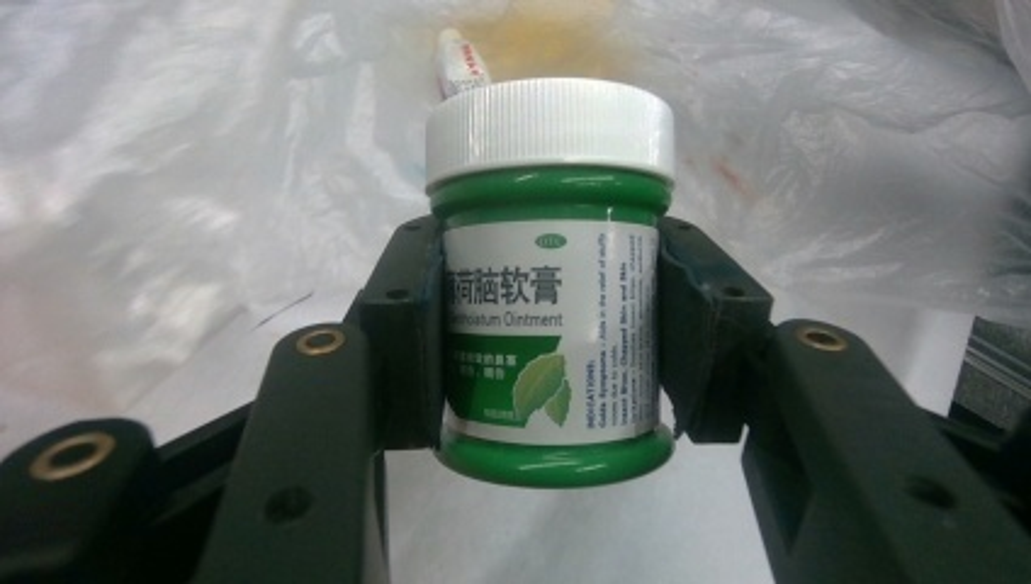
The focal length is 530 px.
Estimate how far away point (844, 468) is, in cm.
5.3
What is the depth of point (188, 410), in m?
0.16
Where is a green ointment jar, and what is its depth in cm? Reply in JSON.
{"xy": [548, 149], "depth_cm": 8.4}
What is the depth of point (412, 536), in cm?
14.9
